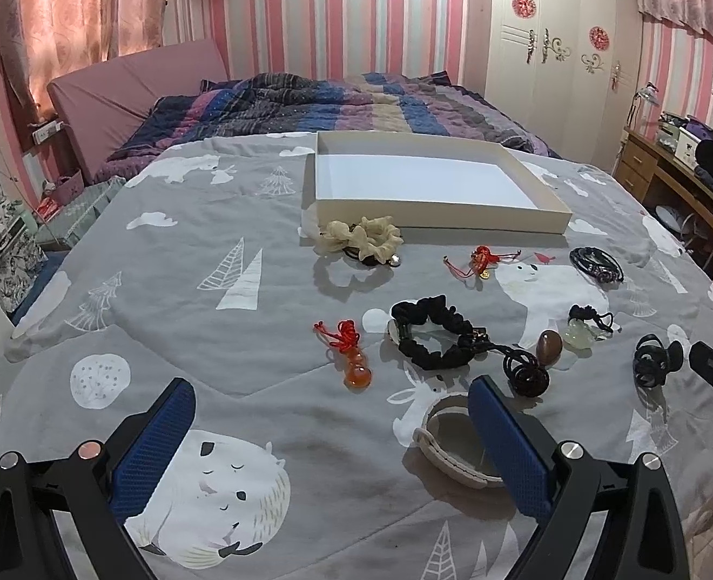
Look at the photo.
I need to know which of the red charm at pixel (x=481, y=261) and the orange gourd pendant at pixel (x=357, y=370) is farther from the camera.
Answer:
red charm
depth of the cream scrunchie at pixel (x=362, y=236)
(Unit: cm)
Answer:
28.2
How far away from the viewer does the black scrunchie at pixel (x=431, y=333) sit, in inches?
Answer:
10.1
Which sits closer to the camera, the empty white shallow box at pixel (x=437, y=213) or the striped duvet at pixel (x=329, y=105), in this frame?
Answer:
empty white shallow box
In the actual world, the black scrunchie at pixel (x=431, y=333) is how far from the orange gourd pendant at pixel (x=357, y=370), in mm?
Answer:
69
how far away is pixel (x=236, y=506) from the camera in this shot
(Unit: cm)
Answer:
15.3
